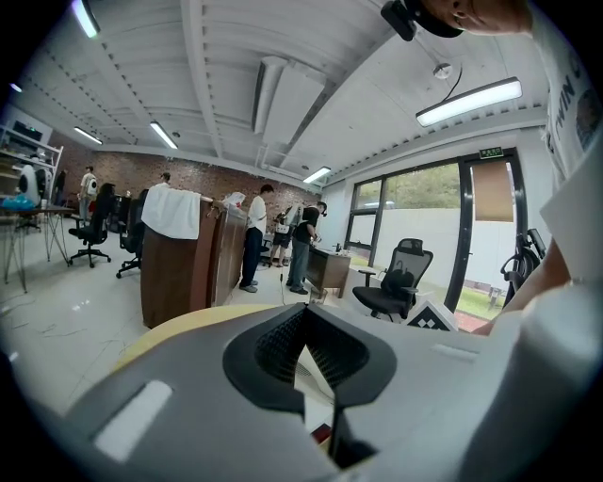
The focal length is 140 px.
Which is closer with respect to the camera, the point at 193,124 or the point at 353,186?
the point at 193,124

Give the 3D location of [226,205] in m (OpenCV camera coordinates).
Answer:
(-0.528, -0.215, 0.909)

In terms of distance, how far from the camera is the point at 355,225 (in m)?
3.467

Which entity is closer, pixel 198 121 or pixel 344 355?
pixel 344 355

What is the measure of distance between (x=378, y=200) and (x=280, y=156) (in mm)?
2587

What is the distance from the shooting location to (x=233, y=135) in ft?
8.607

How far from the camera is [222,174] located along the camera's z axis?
3578 millimetres

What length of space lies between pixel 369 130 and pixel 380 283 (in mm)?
2406

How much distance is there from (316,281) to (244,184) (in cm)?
335.3

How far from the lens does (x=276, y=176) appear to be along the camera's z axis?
4.087 m

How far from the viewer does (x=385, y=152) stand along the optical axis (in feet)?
7.575

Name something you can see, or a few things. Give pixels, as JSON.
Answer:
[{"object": "phone", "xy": [316, 370]}]

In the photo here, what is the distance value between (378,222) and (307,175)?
2601mm

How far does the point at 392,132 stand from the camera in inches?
70.55

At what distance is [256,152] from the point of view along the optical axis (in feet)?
10.971

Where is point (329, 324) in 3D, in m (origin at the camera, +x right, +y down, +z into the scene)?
(0.016, 0.054, 0.078)

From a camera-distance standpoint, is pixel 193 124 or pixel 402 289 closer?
pixel 402 289

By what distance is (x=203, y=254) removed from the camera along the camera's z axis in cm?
74.6
